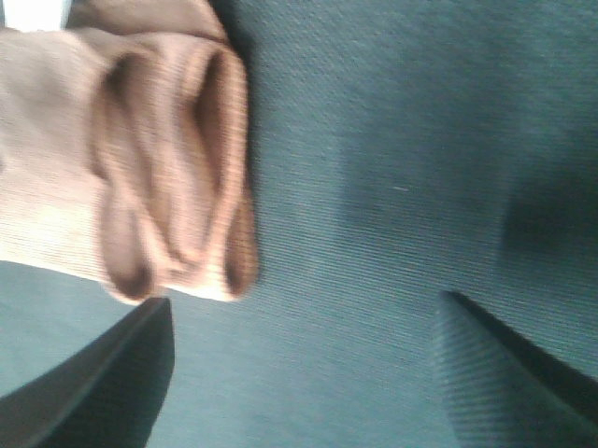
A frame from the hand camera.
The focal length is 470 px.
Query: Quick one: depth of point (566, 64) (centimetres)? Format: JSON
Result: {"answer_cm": 12.8}
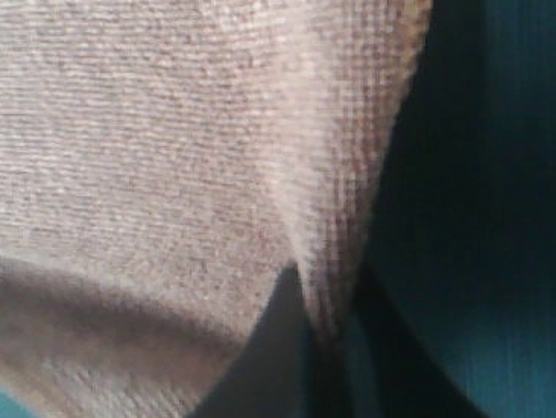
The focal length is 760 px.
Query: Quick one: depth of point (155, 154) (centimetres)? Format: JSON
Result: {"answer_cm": 14.1}
